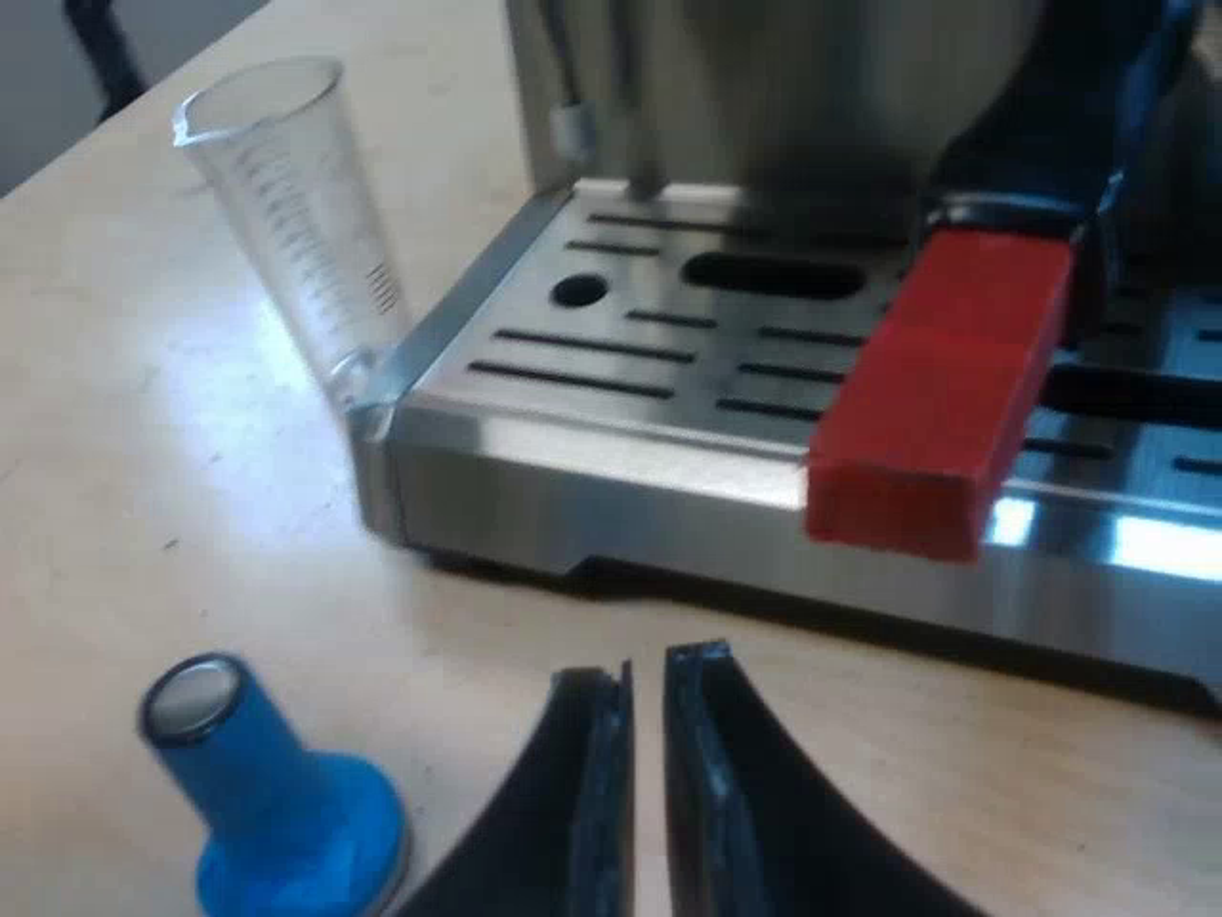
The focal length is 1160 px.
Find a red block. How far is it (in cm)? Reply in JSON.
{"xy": [919, 440], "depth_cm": 13.5}
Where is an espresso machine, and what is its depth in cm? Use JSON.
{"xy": [673, 381], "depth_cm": 31.7}
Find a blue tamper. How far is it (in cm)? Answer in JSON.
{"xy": [308, 841], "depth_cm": 26.9}
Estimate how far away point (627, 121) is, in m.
0.38
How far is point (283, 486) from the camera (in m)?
0.41
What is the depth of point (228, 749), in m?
0.25
